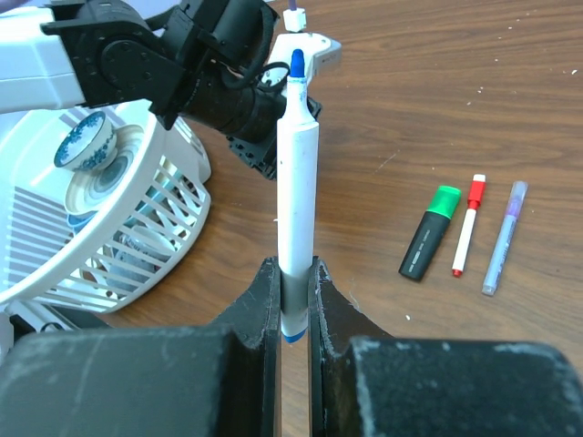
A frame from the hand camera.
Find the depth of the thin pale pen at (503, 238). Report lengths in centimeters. 34.0 cm
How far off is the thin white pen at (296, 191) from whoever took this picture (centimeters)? 11.3 cm
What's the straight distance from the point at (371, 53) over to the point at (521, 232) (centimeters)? 35.5 cm
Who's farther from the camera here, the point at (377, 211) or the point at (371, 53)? the point at (371, 53)
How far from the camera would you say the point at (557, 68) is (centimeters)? 40.3 cm
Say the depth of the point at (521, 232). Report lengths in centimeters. 34.5 cm
